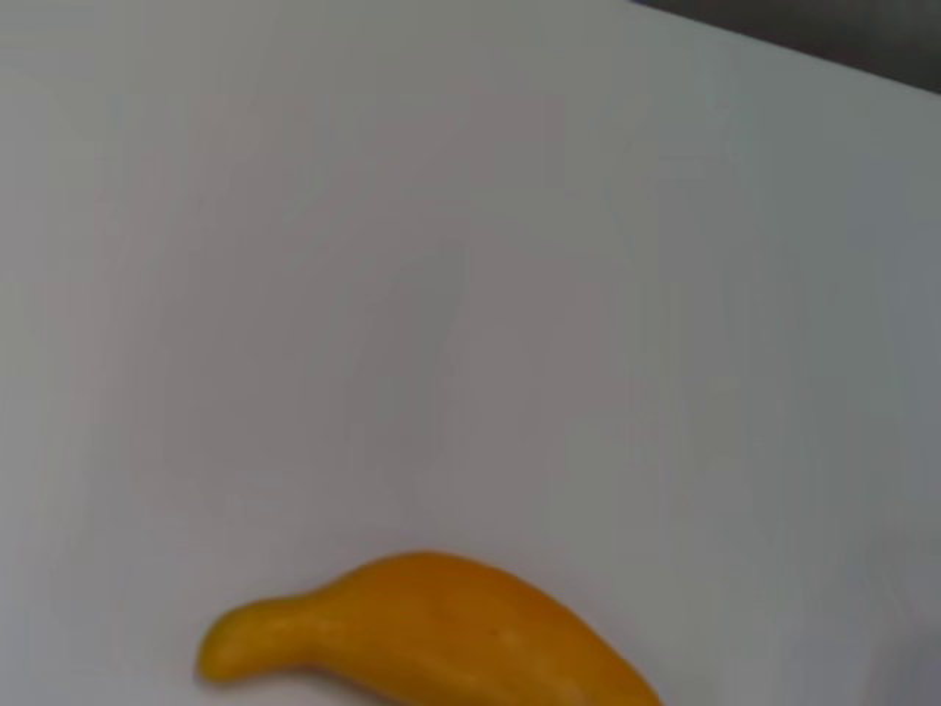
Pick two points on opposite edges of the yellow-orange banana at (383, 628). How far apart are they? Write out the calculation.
Real size: about 8.8 cm
Edges: (210, 628), (590, 628)
Size in pixels = 590 - 210 = 380 px
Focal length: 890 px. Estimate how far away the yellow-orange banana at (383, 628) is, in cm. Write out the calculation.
Distance from the camera = focal length * real size / size in pixels = 890 * 8.8 / 380 = 20.6 cm
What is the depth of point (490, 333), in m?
0.288
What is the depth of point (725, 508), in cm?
27.4
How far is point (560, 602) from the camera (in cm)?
24.0
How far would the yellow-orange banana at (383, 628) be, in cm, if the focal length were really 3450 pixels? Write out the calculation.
Distance from the camera = focal length * real size / size in pixels = 3450 * 8.8 / 380 = 79.9 cm
